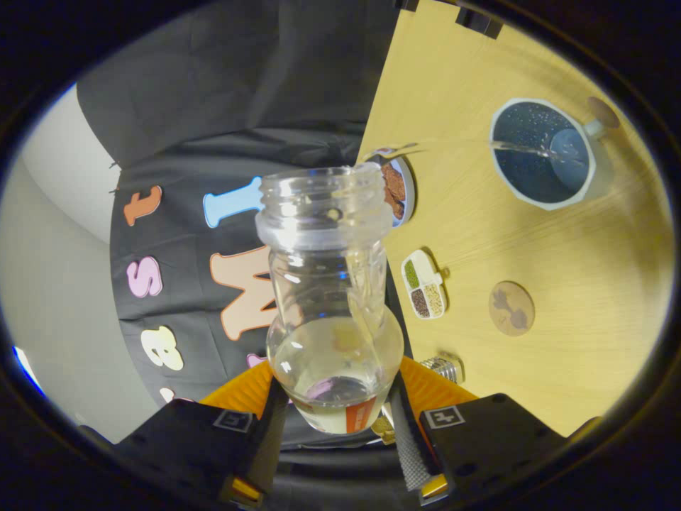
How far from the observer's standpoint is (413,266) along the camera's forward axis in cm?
46.3

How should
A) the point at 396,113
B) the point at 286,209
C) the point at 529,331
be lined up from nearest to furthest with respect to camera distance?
the point at 286,209, the point at 529,331, the point at 396,113

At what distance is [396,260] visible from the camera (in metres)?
0.57

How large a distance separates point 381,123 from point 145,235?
3.740 feet

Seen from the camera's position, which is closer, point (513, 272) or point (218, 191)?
point (513, 272)

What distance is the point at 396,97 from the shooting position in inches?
14.40

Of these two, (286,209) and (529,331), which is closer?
(286,209)

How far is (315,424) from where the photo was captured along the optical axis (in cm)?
11.4

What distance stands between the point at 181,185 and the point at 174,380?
1.03 meters

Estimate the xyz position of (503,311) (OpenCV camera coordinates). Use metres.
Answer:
(0.214, 0.081, 0.243)

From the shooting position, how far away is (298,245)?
0.07m

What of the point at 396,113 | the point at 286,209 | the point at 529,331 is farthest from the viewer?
the point at 396,113

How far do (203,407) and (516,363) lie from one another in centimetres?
33.7

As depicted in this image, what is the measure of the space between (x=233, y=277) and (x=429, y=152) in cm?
74.2

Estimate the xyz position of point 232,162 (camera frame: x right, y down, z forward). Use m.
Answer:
(-0.477, -0.478, 0.876)

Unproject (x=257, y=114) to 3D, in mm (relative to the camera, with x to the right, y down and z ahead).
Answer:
(-360, -710, 791)

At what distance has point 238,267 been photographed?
77.1cm

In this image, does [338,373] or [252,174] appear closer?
[338,373]

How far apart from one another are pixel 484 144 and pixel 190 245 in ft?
3.26

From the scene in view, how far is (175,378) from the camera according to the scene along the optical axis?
690 mm

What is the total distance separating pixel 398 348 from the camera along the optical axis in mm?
98

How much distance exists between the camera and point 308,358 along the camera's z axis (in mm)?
88

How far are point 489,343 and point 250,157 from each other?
42.70 inches
